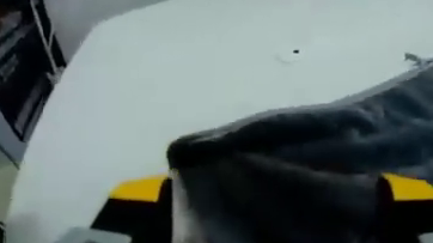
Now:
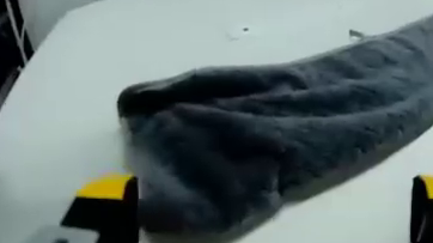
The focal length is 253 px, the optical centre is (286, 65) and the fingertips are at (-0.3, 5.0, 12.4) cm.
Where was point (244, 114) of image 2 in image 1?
[313, 166]
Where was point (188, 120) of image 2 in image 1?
[250, 175]
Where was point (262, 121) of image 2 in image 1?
[333, 174]
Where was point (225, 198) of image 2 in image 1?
out of view
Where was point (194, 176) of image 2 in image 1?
[262, 241]
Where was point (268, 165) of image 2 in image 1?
[344, 227]
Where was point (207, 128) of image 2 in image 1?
[273, 185]
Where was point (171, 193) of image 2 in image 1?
out of view
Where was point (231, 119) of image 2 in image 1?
[299, 173]
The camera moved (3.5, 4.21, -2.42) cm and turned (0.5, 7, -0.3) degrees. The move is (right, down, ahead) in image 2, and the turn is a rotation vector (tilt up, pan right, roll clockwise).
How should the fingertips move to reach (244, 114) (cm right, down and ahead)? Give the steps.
Match in image 1: (313, 166)
Lens distortion: too large to triangulate
Depth ≈ 20.4 cm
Right of the camera = (x − centre x) × depth ÷ focal length = (244 − 286) × 20.4 ÷ 253 = -3.4 cm
Down from the camera = (y − centre y) × depth ÷ focal length = (114 − 65) × 20.4 ÷ 253 = 4.0 cm
Offset = (right, down, depth) − fingertips = (-3.4, 4.0, 20.4) − (-0.3, 5.0, 12.4) = (-3.1, -1.0, 8.0) cm
Between the fingers? no
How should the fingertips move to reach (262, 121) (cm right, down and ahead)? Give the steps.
Match in image 1: (333, 174)
Lens distortion: too large to triangulate
Depth ≈ 19.1 cm
Right of the camera = (x − centre x) × depth ÷ focal length = (262 − 286) × 19.1 ÷ 253 = -1.8 cm
Down from the camera = (y − centre y) × depth ÷ focal length = (121 − 65) × 19.1 ÷ 253 = 4.2 cm
Offset = (right, down, depth) − fingertips = (-1.8, 4.2, 19.1) − (-0.3, 5.0, 12.4) = (-1.5, -0.8, 6.7) cm
Between the fingers? no
